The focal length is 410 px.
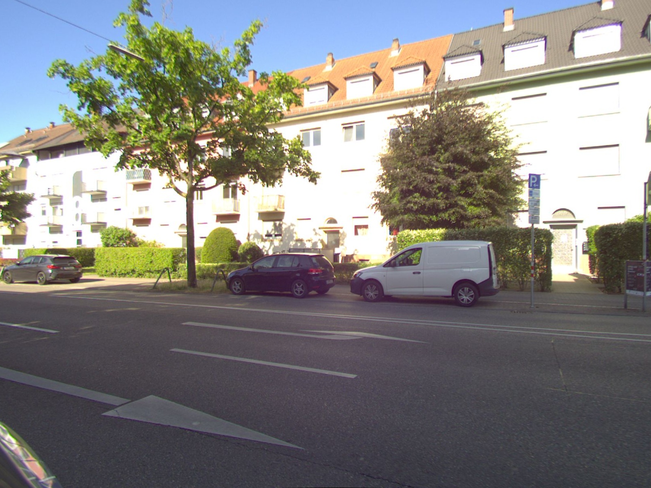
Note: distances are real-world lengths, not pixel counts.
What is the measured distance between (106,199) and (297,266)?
29329 millimetres

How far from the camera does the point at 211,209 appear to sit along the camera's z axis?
30429mm

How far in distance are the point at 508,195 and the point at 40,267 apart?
22525 mm

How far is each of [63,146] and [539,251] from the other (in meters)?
42.0

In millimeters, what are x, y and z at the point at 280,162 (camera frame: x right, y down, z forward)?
(-1658, -2989, 15285)

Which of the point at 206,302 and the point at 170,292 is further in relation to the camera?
the point at 170,292

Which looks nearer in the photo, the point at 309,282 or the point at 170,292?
the point at 309,282

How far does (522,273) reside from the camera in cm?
1484

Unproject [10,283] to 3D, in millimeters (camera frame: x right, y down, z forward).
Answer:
(-15974, 1941, 21042)

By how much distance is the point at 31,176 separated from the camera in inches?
1680

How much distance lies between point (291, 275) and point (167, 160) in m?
8.37

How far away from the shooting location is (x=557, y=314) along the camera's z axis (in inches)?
379

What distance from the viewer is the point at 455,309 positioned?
10.9 meters

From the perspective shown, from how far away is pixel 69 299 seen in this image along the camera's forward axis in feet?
43.5

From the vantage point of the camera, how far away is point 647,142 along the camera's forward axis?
18.9 m

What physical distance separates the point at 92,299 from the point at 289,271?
6.34 m

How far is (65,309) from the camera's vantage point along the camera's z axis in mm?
10586

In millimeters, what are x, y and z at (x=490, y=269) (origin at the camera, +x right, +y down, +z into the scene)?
(4478, 678, 10870)

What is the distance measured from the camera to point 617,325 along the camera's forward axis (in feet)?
25.6

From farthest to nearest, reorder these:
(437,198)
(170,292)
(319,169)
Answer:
(319,169)
(437,198)
(170,292)

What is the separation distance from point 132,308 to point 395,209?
499 inches

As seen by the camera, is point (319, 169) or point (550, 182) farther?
point (319, 169)

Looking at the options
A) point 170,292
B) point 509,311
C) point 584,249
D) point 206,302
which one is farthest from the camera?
point 584,249
